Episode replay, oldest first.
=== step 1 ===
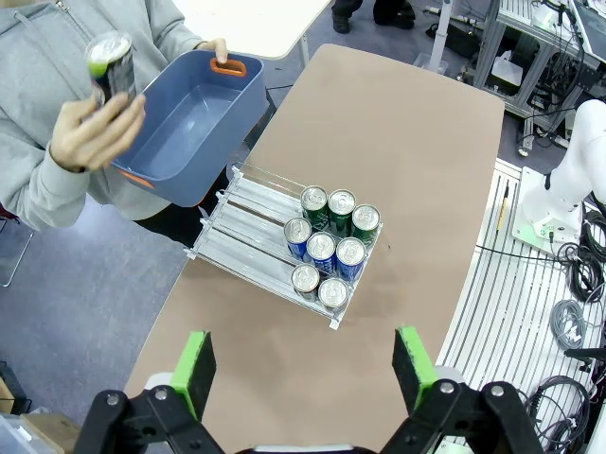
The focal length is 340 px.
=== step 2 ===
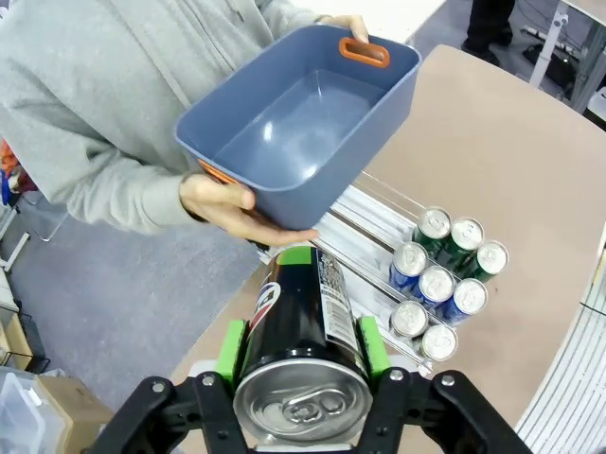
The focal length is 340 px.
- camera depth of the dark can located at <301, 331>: 11.7 cm
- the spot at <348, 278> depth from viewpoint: 62.2 cm
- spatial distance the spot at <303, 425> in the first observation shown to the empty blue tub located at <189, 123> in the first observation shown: 64.8 cm
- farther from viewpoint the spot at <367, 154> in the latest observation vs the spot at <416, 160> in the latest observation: the spot at <416, 160> in the latest observation
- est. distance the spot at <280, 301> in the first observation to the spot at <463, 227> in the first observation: 44.8 cm
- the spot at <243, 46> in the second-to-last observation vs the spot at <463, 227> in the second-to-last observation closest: the spot at <463, 227> in the second-to-last observation
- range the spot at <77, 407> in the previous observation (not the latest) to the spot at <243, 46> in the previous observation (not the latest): 202.0 cm
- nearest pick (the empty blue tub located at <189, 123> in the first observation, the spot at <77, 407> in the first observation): the empty blue tub located at <189, 123> in the first observation
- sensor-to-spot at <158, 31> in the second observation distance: 39.0 cm
